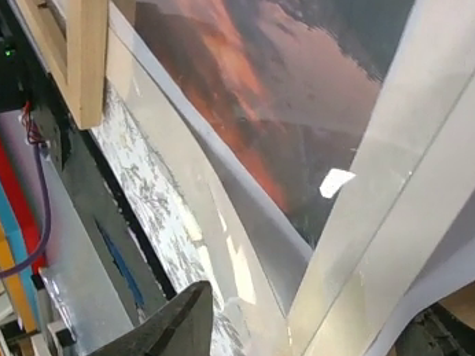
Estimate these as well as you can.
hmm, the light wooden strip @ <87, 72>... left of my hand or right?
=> left
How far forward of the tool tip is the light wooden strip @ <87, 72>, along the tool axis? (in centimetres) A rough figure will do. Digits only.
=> 21
